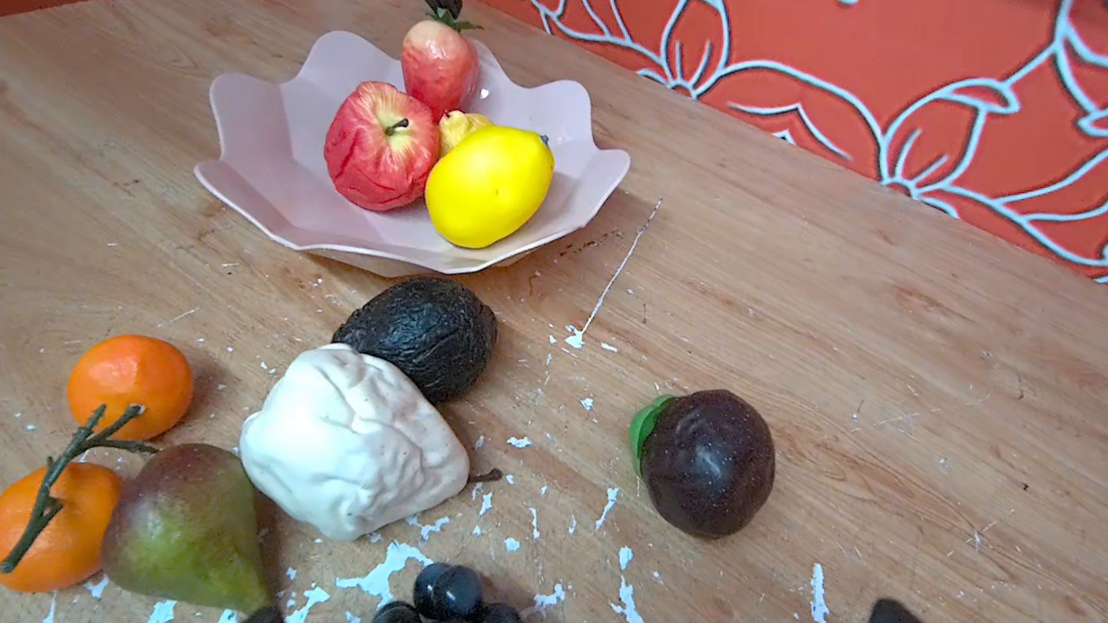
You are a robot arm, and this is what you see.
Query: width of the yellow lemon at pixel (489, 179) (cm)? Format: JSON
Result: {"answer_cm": 5.9}
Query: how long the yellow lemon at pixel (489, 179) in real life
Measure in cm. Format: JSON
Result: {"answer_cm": 8.4}
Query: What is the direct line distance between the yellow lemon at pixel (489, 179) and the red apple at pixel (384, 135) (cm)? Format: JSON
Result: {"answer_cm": 7.2}
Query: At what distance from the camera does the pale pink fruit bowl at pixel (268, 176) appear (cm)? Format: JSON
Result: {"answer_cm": 35.9}
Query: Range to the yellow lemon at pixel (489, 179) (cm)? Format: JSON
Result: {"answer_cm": 34.9}
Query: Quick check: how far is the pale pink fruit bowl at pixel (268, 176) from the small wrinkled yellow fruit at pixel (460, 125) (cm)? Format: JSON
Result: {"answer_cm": 12.2}
